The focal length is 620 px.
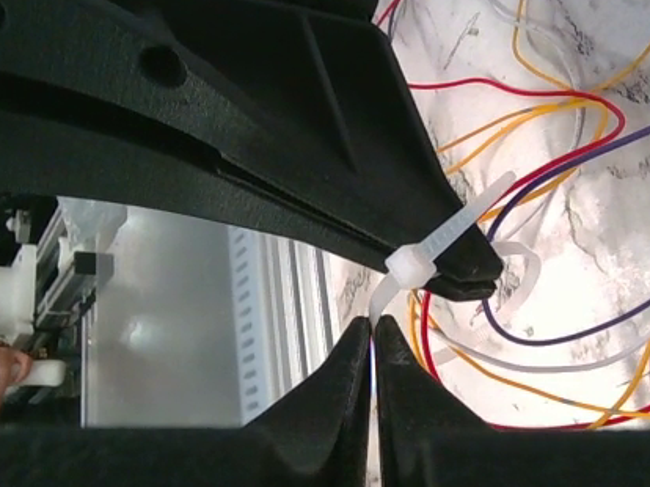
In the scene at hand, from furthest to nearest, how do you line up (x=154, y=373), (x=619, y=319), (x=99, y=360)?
(x=99, y=360)
(x=154, y=373)
(x=619, y=319)

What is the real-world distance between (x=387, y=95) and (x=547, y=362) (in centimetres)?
12.2

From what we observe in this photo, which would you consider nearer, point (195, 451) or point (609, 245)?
point (195, 451)

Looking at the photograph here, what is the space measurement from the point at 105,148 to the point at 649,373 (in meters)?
0.17

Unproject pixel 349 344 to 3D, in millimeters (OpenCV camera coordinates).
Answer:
(5, 20, 123)

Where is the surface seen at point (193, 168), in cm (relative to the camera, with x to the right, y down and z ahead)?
(-2.8, -1.6, 13.8)

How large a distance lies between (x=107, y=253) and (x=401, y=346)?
0.67m

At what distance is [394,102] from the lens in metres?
0.16

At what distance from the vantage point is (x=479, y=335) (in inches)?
9.78

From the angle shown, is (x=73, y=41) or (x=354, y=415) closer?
(x=354, y=415)

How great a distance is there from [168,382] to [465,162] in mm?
373

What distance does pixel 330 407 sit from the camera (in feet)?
0.29

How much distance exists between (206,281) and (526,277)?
31.4 centimetres

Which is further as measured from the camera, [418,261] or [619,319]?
[619,319]

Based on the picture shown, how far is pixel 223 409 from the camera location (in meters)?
0.45

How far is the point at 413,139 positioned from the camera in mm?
150

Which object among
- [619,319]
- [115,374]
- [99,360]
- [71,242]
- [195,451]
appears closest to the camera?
[195,451]

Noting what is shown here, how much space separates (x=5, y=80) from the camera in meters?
0.13

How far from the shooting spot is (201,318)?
0.50 meters

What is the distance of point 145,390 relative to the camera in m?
0.59

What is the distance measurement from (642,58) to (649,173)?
0.04 m

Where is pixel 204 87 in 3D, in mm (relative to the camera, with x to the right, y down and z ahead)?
(-24, -31, 126)

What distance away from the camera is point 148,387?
0.58 metres
